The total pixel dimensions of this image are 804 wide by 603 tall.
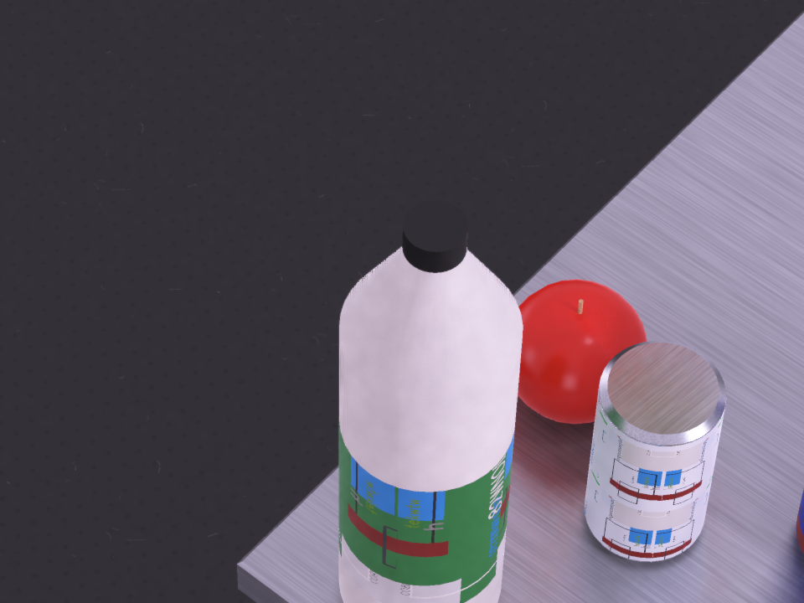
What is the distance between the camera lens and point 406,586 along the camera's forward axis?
5.092 feet

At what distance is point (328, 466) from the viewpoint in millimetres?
2728

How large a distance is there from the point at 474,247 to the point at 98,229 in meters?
0.36

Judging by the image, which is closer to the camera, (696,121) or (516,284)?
(696,121)

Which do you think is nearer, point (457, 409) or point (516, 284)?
point (457, 409)

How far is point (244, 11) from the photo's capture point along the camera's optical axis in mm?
3053

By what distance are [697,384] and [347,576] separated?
21.0cm

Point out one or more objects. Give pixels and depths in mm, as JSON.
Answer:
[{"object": "bottle", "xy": [426, 420], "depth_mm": 1429}]

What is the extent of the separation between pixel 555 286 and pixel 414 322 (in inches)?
10.93

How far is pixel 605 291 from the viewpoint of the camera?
5.454ft

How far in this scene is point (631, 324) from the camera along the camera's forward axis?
5.424 ft

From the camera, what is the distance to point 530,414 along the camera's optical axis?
1.70m

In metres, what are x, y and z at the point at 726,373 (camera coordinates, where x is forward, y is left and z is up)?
(1.713, -0.184, -0.041)

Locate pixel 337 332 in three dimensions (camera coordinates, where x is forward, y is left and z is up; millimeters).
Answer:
(2817, 61, -29)

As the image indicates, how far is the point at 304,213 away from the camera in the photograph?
9.514 ft

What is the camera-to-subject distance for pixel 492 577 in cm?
158.1

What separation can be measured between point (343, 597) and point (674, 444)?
8.04 inches

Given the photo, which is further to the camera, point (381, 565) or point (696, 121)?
point (696, 121)
